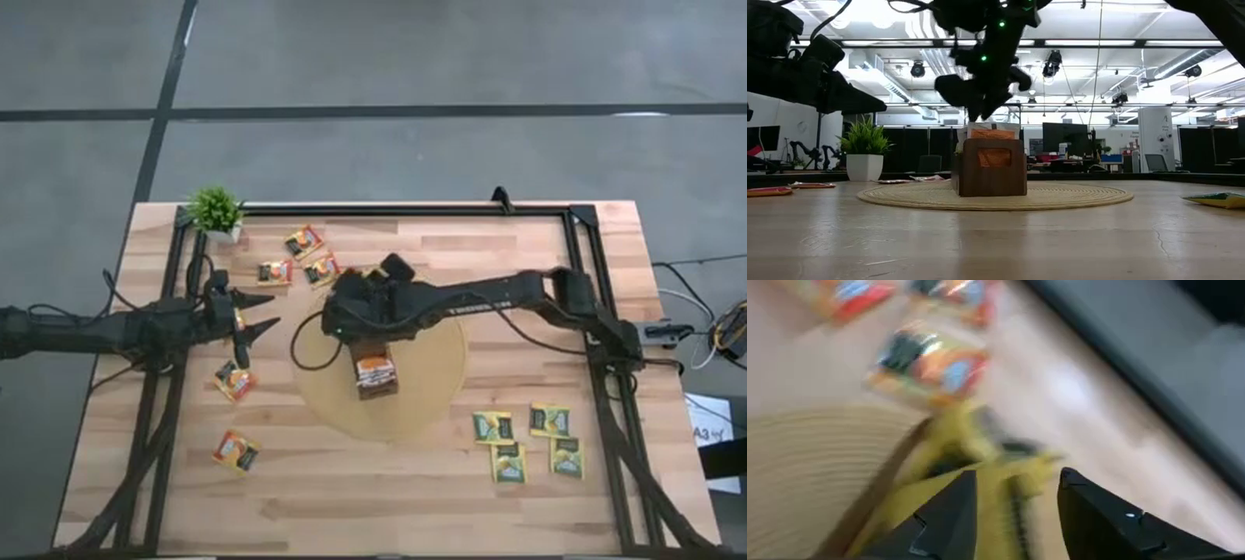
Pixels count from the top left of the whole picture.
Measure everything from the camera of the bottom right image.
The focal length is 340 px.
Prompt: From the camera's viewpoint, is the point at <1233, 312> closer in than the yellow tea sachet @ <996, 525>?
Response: Nope.

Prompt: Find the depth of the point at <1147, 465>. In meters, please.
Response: Around 0.313 m.

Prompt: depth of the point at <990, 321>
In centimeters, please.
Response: 31.2 cm from the camera.

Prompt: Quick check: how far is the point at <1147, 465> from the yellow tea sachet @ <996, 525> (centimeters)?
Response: ~20.6 cm

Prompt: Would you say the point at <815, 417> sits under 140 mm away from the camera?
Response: Nope.

